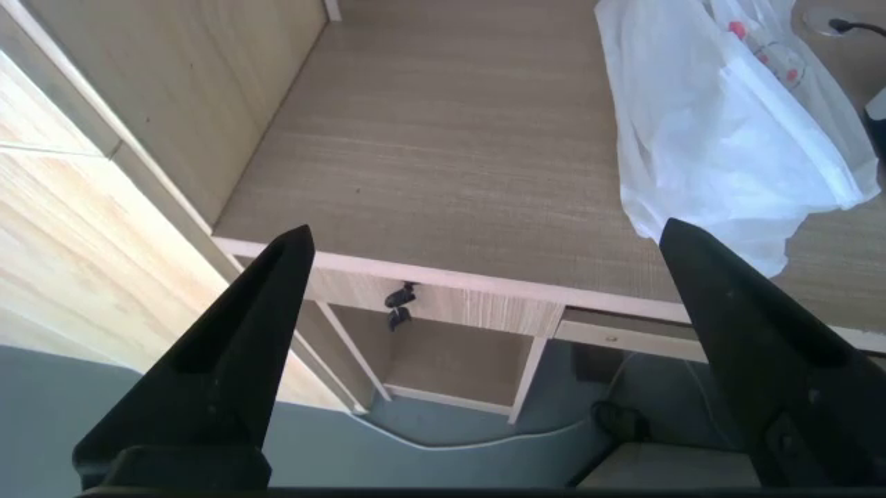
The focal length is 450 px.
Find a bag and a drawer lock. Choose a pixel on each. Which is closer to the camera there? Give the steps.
Bag: pixel (720, 125), depth: about 27.6 cm
Drawer lock: pixel (402, 296), depth: about 41.7 cm
Depths: 27.6 < 41.7
Answer: bag
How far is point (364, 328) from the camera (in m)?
0.740
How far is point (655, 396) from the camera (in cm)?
99.7
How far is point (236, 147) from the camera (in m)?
0.417
